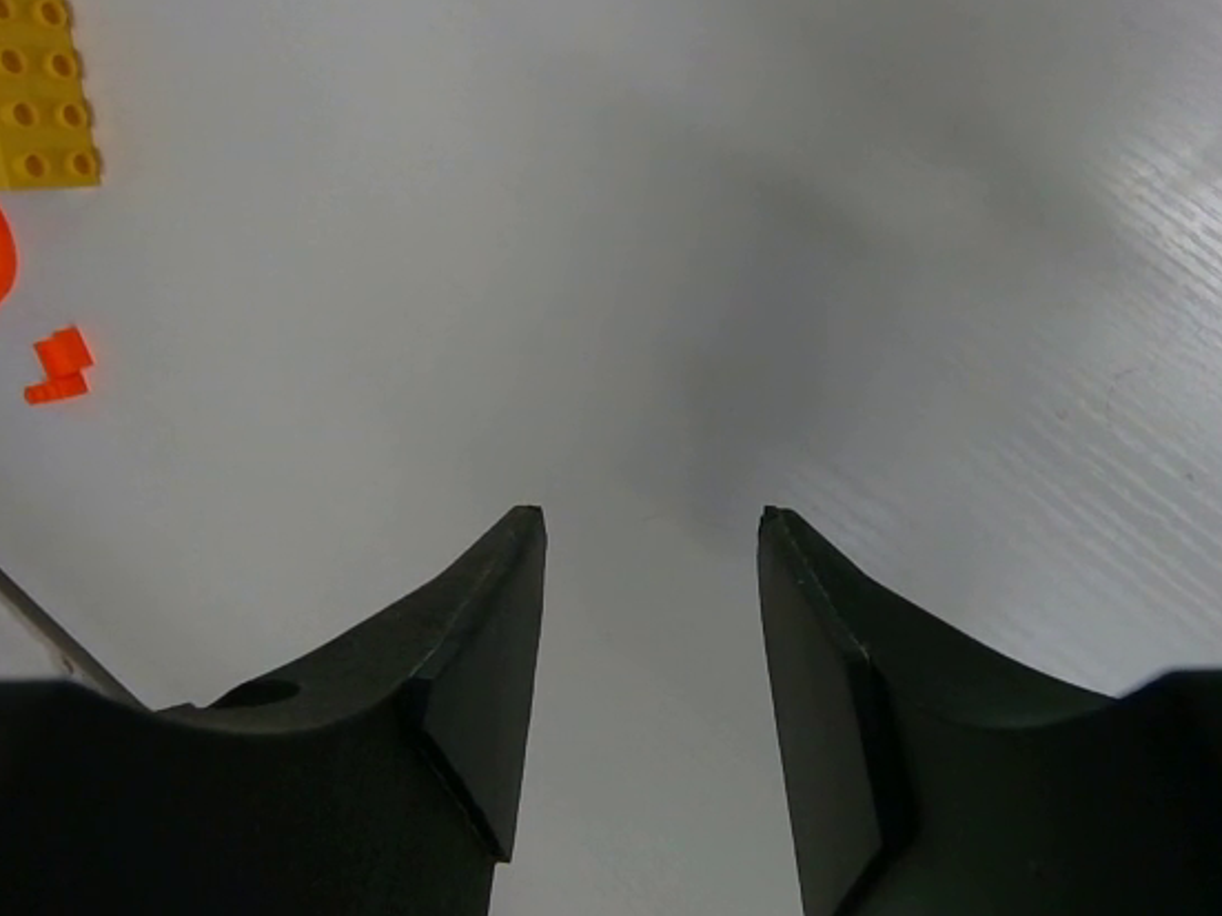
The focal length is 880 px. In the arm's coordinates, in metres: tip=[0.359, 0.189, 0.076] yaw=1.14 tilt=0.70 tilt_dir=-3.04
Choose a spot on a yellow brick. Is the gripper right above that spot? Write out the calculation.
Yellow brick: at (12, 63)
Going straight down, the gripper lands at: (787, 400)
Gap right in the picture ≈ -0.252 m
Gap up in the picture ≈ 0.092 m
Picture right, in the arm's axes = (cos(yaw), sin(yaw)) = (cos(1.14), sin(1.14)) = (0.418, 0.909)
Picture up, in the arm's axes = (-sin(yaw), cos(yaw)) = (-0.909, 0.418)
Move = gap right * picture right + gap up * picture up = -0.252 * (0.418, 0.909) + 0.092 * (-0.909, 0.418) = (-0.189, -0.191) m
New position = tip + move = (0.359, 0.189) + (-0.189, -0.191) = (0.170, -0.002) m
Distance to move = sqrt((-0.189)^2 + (-0.191)^2) = 0.269 m
Lined up (within 0.02 m)? 0.269 >= 0.02, so no
